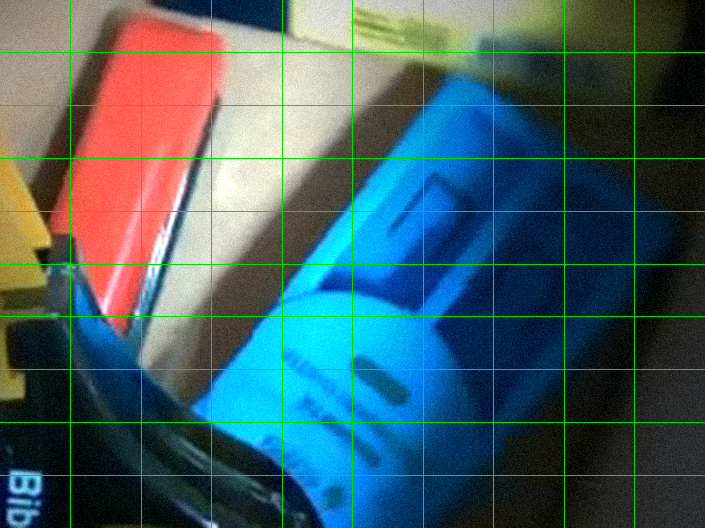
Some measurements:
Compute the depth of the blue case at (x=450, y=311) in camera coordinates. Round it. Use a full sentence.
From where the picture was taken, the blue case at (x=450, y=311) is about 22 cm away.
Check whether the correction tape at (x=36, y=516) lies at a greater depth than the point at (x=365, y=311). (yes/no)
no
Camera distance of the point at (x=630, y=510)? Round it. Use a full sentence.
The distance between the camera and the point at (x=630, y=510) comes out to 18 cm.
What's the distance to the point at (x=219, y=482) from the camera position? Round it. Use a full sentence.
The estimated depth of the point at (x=219, y=482) from the camera is 8 cm.
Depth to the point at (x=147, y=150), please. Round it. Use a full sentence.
The camera sees the point at (x=147, y=150) at a depth of 21 cm.
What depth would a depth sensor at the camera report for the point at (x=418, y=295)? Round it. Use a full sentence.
In camera coordinates, the point at (x=418, y=295) has a depth of 22 cm.
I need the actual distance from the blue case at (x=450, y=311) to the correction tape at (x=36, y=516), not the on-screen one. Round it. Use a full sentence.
Between the blue case at (x=450, y=311) and the correction tape at (x=36, y=516), the distance is 14 cm.
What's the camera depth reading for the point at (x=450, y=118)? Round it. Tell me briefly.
The scene depth at the point at (x=450, y=118) is 22 cm.
